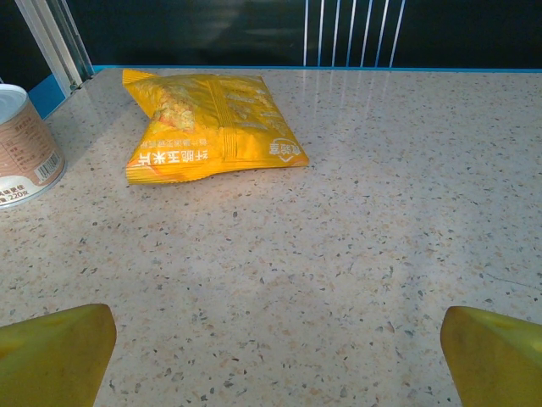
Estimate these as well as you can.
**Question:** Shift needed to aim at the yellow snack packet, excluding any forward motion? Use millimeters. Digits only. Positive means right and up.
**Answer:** [-45, 16]

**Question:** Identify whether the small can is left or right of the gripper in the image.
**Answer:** left

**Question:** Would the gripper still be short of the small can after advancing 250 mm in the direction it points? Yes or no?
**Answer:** No.

